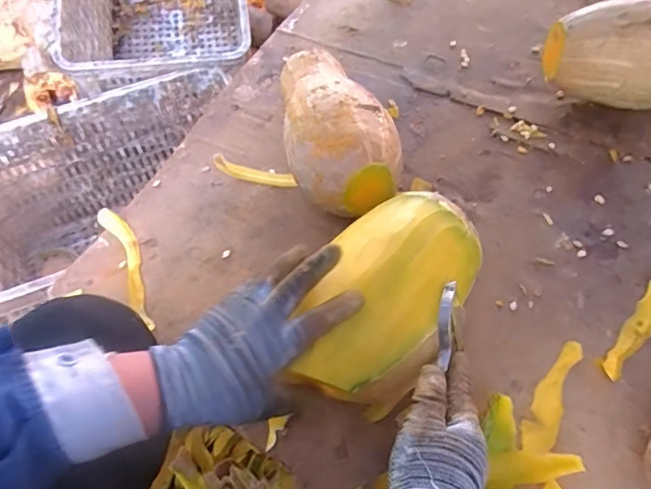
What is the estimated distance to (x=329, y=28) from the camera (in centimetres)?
81.4

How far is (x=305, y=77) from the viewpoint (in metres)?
0.624

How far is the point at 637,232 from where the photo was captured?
0.585 m

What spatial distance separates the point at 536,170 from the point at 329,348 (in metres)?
0.404

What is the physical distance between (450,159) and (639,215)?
0.233 m

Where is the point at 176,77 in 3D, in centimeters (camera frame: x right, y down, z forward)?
(-27.3, -30.5, 91.0)

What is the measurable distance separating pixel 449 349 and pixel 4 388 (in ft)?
1.067

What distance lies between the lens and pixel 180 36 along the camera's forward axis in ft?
4.158

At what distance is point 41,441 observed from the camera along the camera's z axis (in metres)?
0.315

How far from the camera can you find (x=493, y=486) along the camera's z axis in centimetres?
44.3

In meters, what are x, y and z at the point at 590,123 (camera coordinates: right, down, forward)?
(0.358, -0.164, 0.673)

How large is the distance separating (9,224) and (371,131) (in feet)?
2.575

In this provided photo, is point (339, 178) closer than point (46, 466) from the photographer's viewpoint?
No

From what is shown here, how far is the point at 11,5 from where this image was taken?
1.337m

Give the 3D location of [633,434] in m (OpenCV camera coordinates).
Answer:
(0.289, 0.179, 0.467)

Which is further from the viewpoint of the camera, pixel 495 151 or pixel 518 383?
pixel 495 151

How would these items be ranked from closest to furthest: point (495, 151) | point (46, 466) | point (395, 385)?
point (46, 466)
point (395, 385)
point (495, 151)

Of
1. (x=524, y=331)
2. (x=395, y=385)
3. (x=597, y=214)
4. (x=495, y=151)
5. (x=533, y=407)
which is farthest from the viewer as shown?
(x=495, y=151)

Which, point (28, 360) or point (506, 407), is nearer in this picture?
point (28, 360)

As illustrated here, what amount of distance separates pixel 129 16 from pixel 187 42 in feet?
0.507

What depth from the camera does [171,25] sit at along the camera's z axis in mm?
1270

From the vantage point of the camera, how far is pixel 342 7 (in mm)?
834

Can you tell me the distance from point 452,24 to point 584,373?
57.5 cm
